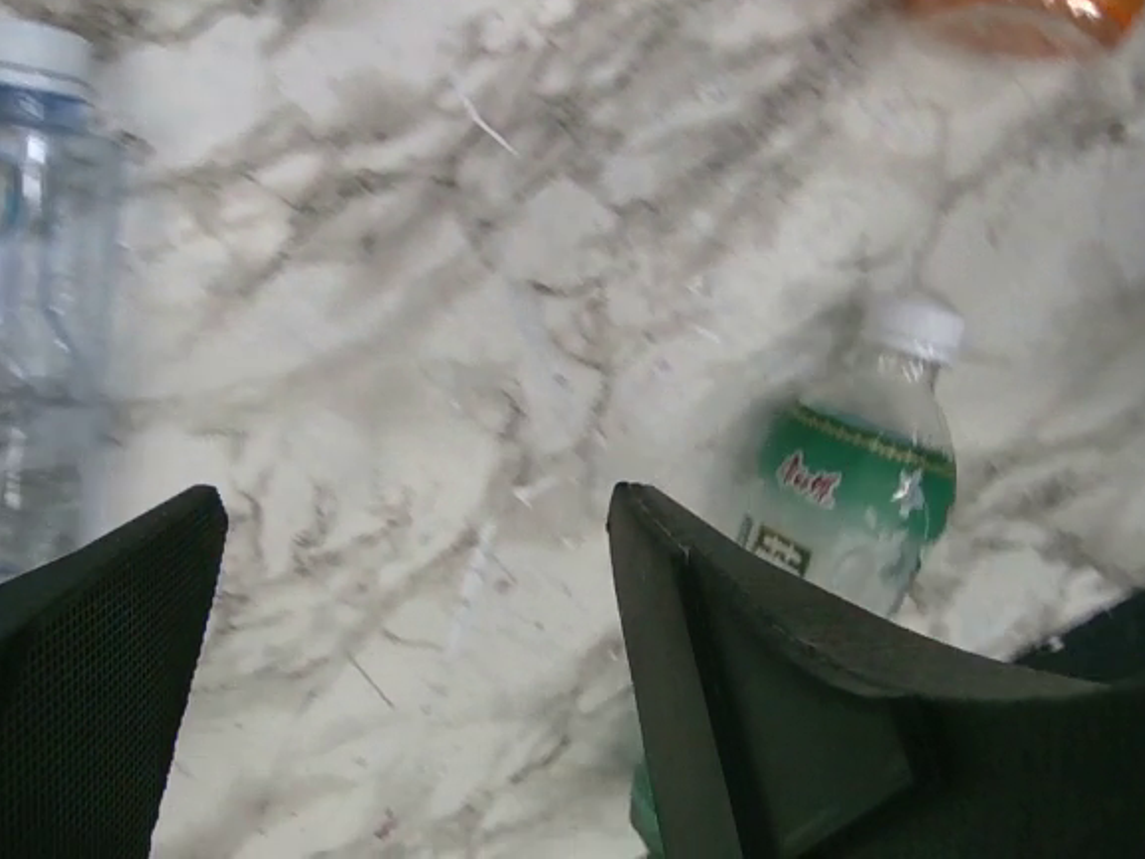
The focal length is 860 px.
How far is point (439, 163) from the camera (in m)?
0.298
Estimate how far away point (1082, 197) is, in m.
0.325
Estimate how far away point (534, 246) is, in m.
0.308
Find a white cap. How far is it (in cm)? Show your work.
Position in the image: (30, 54)
Endpoints: (25, 89), (37, 22)
Apparent size = √((37 − 25)² + (89 − 22)²) = 68 px
True size ≈ 1.9 cm
Depth = focal length × true size ÷ apparent size = 860 × 1.9 ÷ 68 = 24.0 cm
